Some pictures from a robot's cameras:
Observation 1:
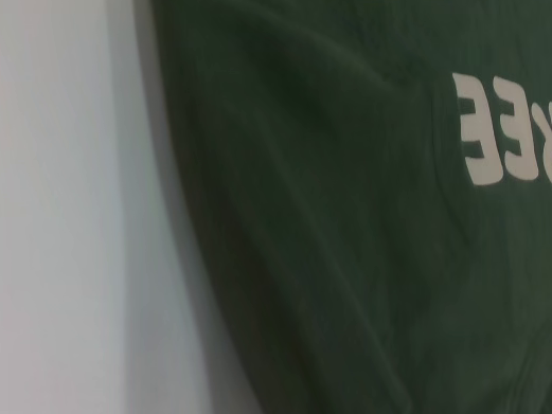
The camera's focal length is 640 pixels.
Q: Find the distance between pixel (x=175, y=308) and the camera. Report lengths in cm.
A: Approximately 19 cm.
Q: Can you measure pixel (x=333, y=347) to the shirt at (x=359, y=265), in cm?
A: It's about 3 cm.
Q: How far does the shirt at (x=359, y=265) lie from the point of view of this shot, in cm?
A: Roughly 23 cm.
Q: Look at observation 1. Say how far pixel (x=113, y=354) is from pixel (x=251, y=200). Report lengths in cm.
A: 6 cm
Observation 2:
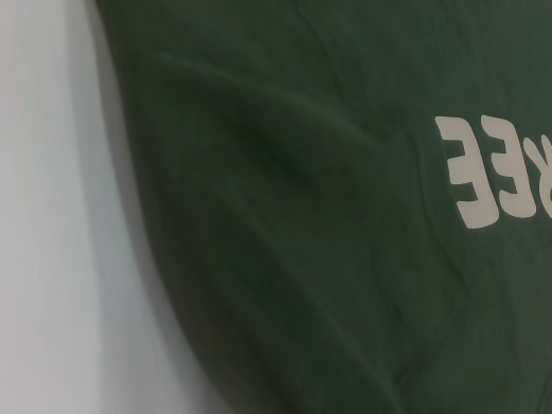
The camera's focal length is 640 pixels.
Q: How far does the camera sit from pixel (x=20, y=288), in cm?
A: Its depth is about 16 cm.
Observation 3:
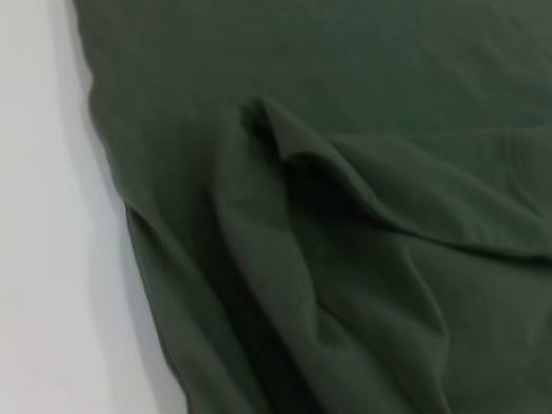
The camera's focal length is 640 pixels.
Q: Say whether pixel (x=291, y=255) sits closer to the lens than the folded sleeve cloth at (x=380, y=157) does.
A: yes
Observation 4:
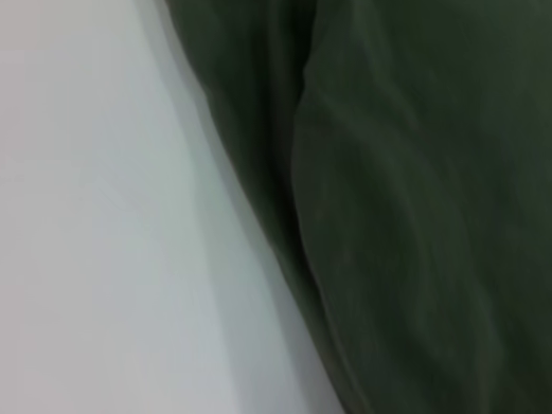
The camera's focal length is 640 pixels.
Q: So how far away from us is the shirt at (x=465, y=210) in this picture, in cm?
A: Roughly 24 cm from the viewpoint.
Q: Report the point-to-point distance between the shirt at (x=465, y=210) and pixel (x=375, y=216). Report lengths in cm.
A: Best guess: 4 cm.
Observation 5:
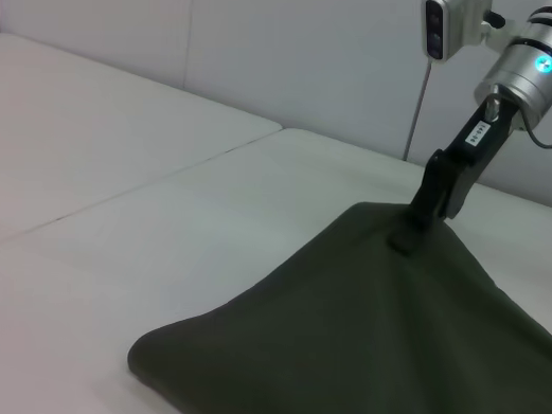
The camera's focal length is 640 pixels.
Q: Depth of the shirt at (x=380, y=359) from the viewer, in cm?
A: 46 cm or so.
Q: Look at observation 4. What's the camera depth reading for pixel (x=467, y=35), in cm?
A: 28 cm from the camera.
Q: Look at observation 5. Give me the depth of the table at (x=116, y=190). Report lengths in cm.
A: About 66 cm from the camera.
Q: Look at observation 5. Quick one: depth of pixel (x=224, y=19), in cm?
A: Its depth is about 98 cm.
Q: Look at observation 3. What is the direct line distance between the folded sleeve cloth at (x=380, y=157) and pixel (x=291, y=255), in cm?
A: Somewhere around 8 cm.
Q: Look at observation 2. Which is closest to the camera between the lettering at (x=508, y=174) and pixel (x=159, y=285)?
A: Should be pixel (x=159, y=285).
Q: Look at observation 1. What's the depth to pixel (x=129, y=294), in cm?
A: That's 18 cm.
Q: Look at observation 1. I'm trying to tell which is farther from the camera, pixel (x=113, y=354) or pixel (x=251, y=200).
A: Pixel (x=251, y=200) lies farther out.
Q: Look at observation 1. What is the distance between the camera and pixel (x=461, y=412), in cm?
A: It's about 26 cm away.
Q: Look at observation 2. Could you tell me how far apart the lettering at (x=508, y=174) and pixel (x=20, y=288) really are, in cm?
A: Close to 25 cm.
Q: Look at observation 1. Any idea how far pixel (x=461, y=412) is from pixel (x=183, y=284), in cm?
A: 14 cm
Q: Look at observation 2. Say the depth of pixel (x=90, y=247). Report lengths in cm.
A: Approximately 18 cm.
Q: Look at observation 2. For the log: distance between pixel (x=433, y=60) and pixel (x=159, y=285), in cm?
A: It comes to 19 cm.
